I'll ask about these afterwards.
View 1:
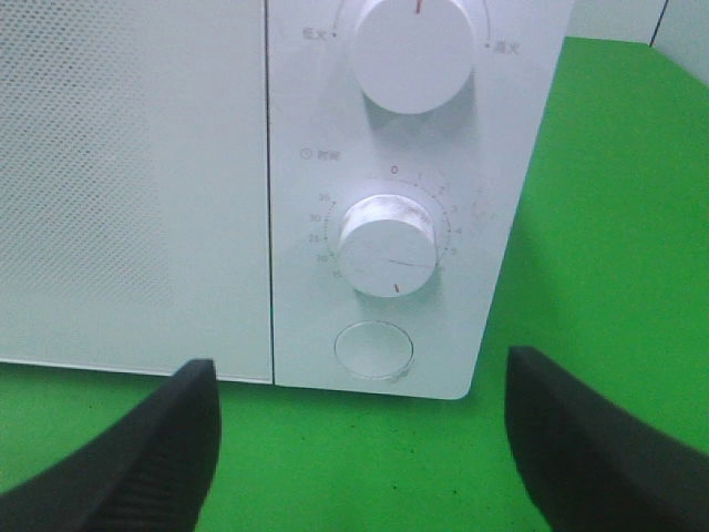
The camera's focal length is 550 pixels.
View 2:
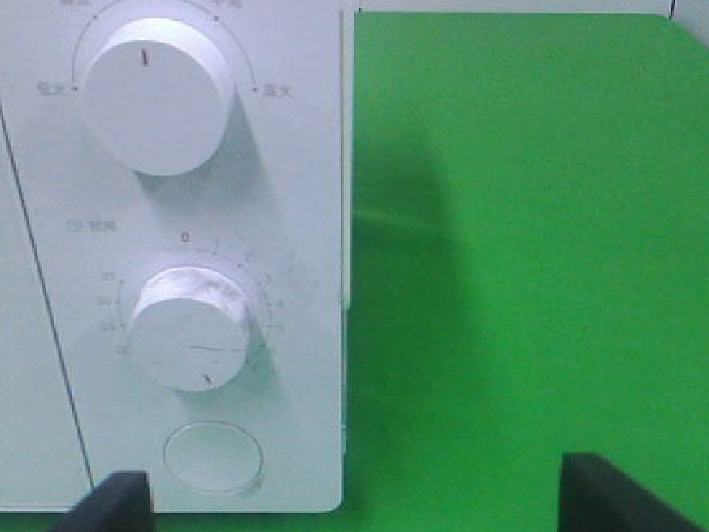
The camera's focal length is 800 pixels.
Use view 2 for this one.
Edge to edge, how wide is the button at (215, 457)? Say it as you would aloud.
Thirty-six millimetres
